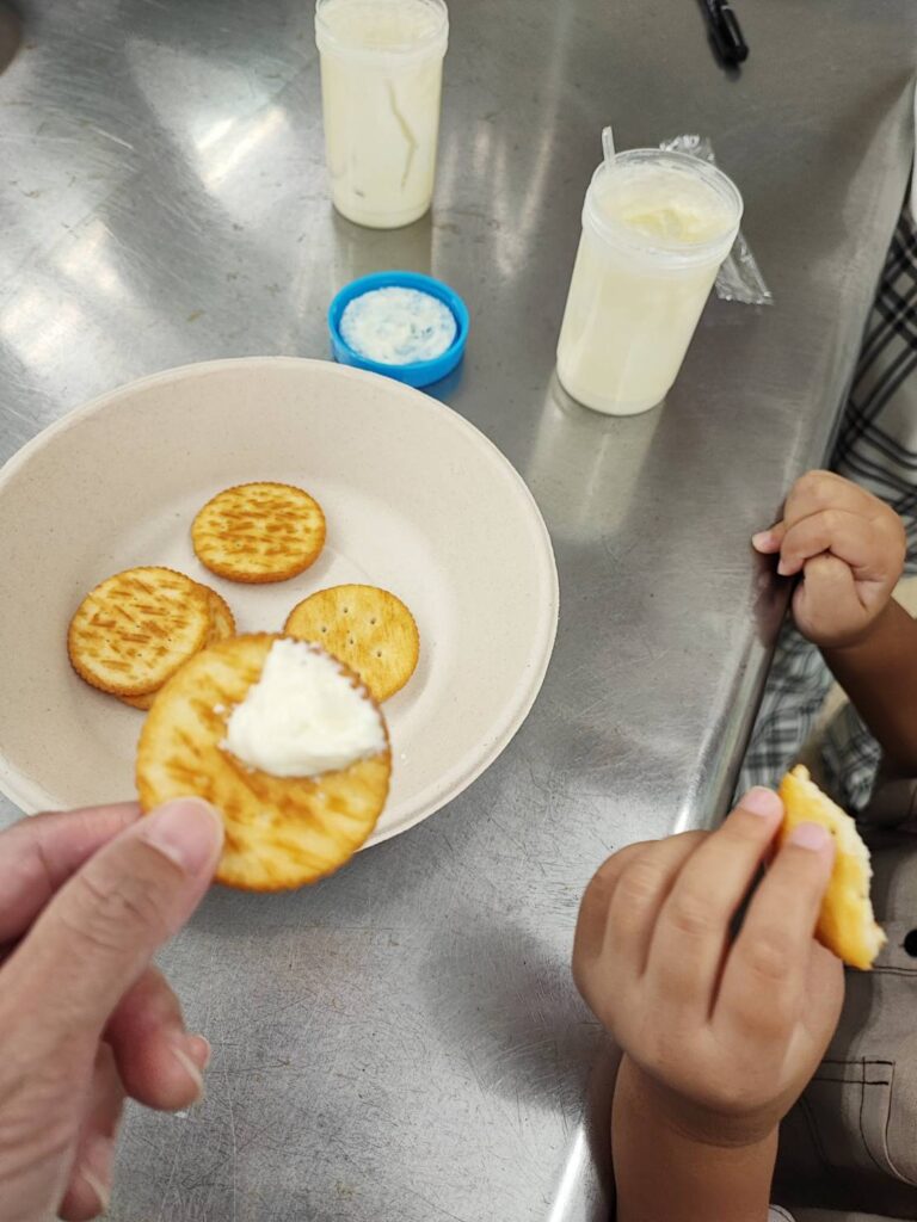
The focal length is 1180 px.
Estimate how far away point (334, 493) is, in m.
0.355
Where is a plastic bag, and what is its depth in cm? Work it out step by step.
Location: (740, 255)
Edge pixels: (685, 136), (754, 304)
Span in the image = √((754 − 685)² + (304 − 136)²) = 182 px
Actual span ≈ 6.6 cm
Depth = focal length × actual span ÷ span in the image = 1180 × 6.6 ÷ 182 = 42.8 cm
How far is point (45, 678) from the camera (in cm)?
30.0
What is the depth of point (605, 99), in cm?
49.0
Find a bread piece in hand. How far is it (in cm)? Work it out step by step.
Location: (848, 872)
Edge pixels: (801, 765), (867, 968)
Span in the image = √((867 − 801)² + (968 − 765)²) = 213 px
Actual span ≈ 4.8 cm
Depth = focal length × actual span ÷ span in the image = 1180 × 4.8 ÷ 213 = 26.6 cm
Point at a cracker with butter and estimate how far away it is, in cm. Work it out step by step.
Location: (269, 758)
Edge pixels: (186, 662), (355, 851)
Span in the image = √((355 − 186)² + (851 − 662)²) = 254 px
Actual span ≈ 5.1 cm
Depth = focal length × actual span ÷ span in the image = 1180 × 5.1 ÷ 254 = 23.7 cm
